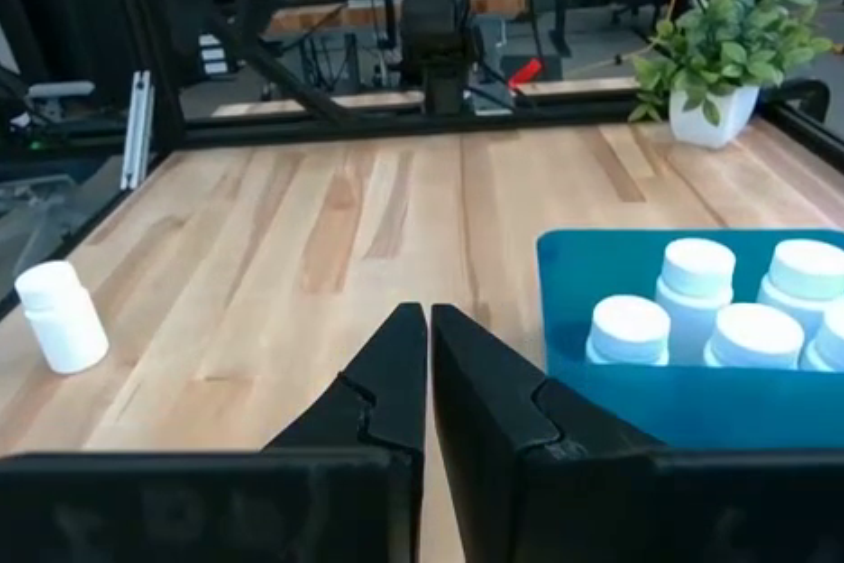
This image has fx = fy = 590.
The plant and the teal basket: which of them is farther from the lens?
The plant.
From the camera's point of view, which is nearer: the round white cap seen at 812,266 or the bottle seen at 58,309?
The round white cap.
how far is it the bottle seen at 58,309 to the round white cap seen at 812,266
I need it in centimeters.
45.2 cm.
